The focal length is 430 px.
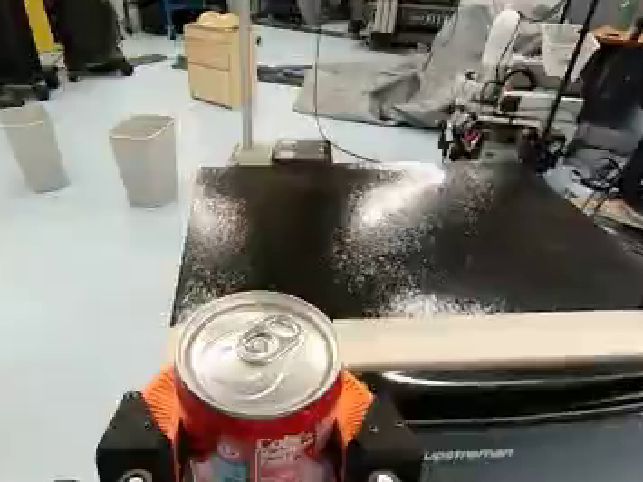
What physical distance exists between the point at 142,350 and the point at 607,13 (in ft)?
11.143

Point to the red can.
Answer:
(254,479)

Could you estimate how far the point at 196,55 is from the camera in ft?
11.704

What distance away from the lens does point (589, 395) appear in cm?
35.2

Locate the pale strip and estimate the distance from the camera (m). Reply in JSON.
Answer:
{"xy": [520, 337], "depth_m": 0.369}

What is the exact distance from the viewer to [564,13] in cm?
291.9

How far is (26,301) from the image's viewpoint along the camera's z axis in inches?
59.76

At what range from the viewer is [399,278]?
0.436 m

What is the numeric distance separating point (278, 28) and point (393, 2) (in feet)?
7.664

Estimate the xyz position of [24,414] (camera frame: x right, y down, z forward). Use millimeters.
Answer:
(-856, 495, 1099)

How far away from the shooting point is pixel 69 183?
2.413m

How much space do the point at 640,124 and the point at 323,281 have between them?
3108 millimetres

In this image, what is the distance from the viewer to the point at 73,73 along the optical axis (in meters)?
4.470

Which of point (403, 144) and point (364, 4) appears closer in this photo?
point (403, 144)

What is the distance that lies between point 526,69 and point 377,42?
3.949m

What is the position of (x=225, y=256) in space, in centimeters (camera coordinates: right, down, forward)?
(-10.1, 1.7, 45.2)

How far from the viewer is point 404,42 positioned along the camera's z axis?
5.901 metres

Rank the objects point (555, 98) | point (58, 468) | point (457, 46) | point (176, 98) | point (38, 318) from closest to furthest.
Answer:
point (58, 468), point (38, 318), point (555, 98), point (457, 46), point (176, 98)

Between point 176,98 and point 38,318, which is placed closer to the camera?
point 38,318
